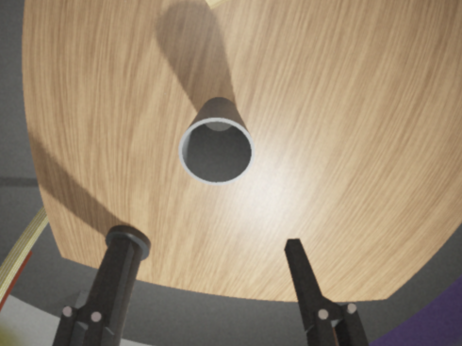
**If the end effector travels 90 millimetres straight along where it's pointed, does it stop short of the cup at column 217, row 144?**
Yes.

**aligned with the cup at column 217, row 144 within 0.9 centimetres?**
No.

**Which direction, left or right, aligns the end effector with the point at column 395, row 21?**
right

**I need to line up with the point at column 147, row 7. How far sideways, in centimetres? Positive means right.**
-6.7

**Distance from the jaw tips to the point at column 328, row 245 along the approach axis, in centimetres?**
18.4

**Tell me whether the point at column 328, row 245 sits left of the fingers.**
No.

